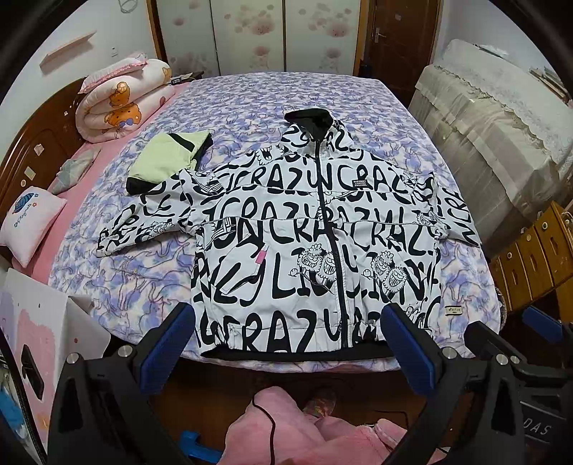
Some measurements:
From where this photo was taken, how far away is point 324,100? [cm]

95.6 cm.

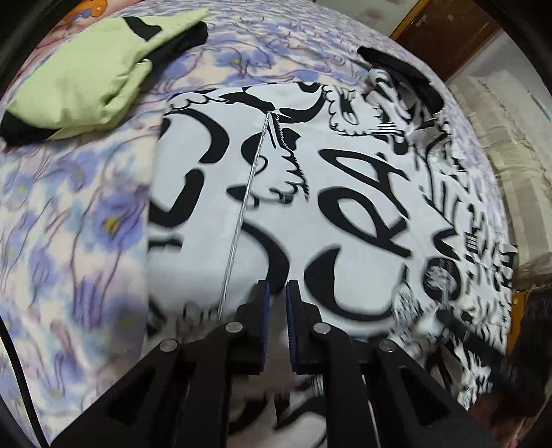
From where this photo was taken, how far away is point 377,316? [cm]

15.8 cm.

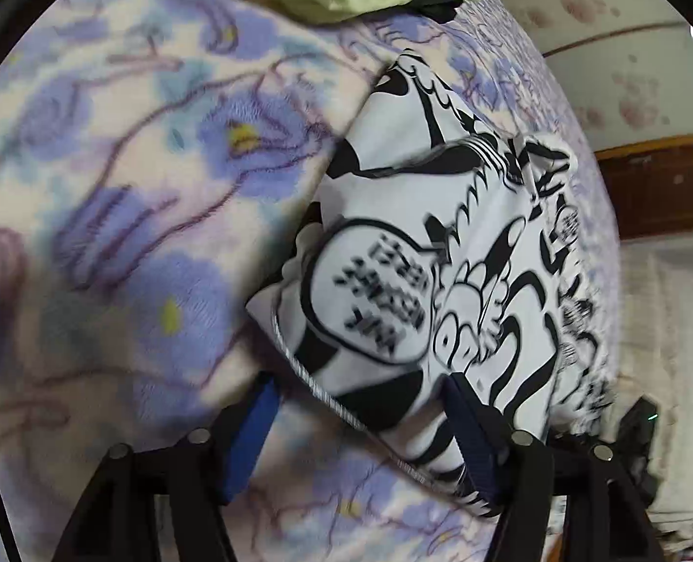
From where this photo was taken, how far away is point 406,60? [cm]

14.7 cm.

